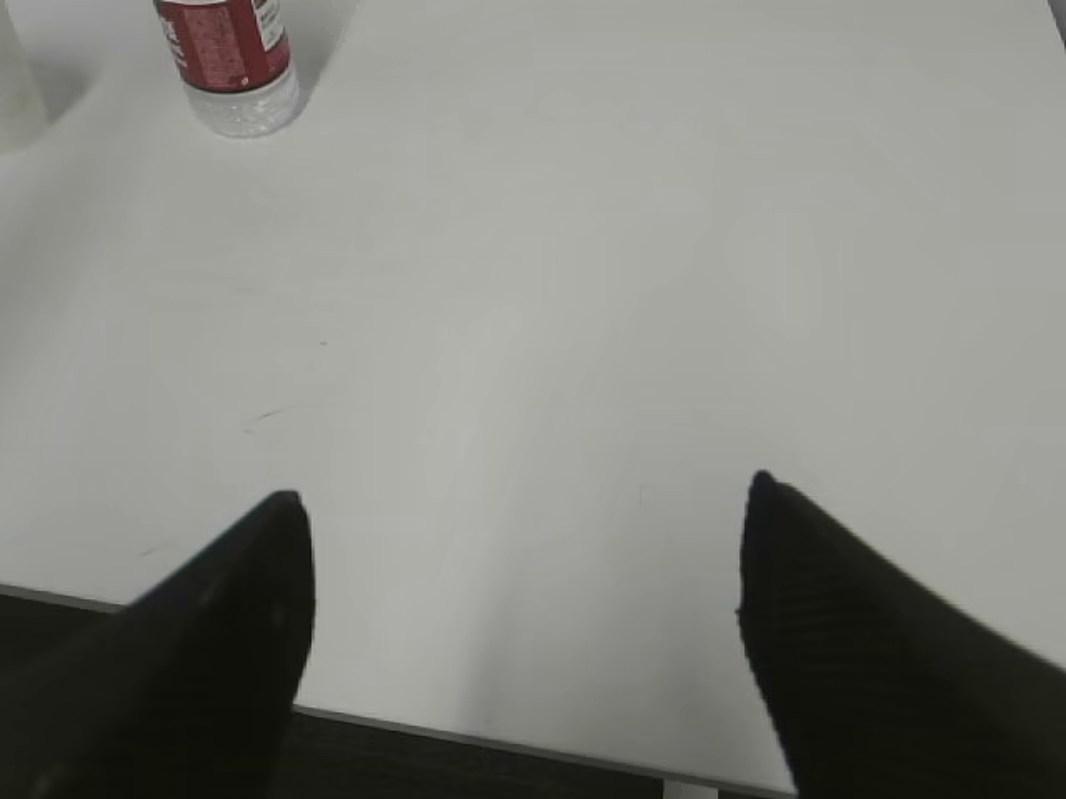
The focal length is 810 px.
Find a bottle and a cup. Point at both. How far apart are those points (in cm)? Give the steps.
Bottle: at (229, 59), depth ~ 45.5 cm
Cup: at (12, 94), depth ~ 46.3 cm
Gap across the image ~ 12.6 cm
Depth gap = 46.3 - 45.5 = 0.8 cm
Distance = sqrt(gap across the image**2 + depth gap**2) = sqrt(12.6**2 + 0.8**2) = 12.6 cm
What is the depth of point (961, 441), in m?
0.39
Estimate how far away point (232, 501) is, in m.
0.36
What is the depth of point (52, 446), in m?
0.37
